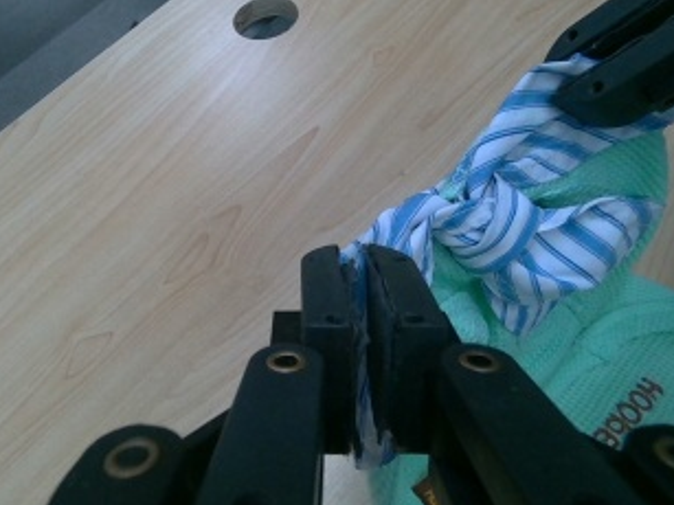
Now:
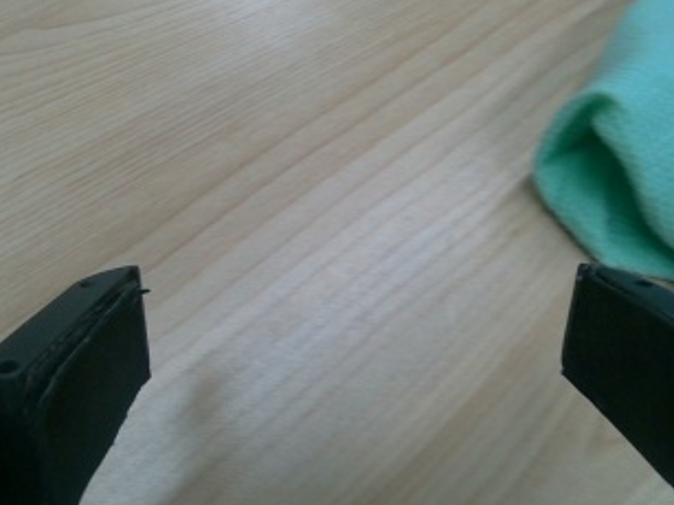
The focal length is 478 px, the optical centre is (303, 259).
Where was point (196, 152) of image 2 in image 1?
out of view
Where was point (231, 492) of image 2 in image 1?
out of view
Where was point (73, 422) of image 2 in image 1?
on the gripper
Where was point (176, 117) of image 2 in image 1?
out of view
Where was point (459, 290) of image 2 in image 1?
out of view
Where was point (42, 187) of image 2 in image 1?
out of view
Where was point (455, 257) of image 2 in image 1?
out of view
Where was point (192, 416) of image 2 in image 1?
out of view
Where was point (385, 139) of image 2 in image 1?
out of view
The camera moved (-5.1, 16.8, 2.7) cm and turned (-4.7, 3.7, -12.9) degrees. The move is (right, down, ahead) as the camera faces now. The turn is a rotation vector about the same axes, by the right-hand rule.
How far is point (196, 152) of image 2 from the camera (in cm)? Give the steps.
In image 1: out of view, so can't triangulate
Estimated depth ≈ 16.3 cm
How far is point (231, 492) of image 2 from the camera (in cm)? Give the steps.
In image 1: out of view, so can't triangulate
Estimated depth ≈ 12.3 cm
